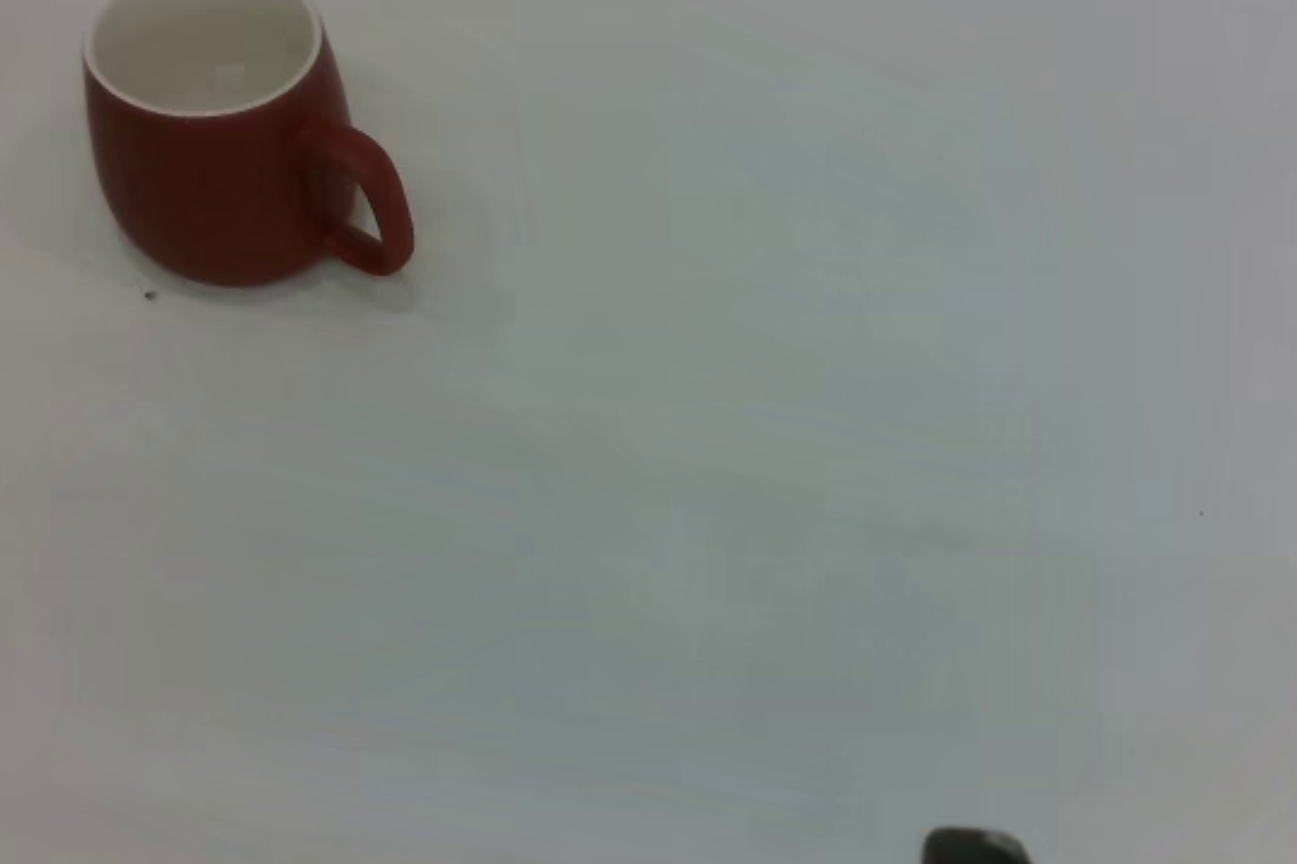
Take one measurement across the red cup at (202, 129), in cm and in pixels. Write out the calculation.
Actual size ≈ 9.1 cm
Edges: (91, 142), (349, 114)
Size in pixels = √((349 - 91)² + (142 - 114)²) = 260 px
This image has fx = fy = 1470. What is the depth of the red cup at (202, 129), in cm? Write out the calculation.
Depth = focal length × actual size / size in pixels = 1470 × 9.1 / 260 = 51.5 cm
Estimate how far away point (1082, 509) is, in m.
0.56
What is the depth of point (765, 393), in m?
0.58
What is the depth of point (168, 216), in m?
0.55
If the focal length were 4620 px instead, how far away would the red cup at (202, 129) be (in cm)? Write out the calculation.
Depth = focal length × actual size / size in pixels = 4620 × 9.1 / 260 = 161.7 cm
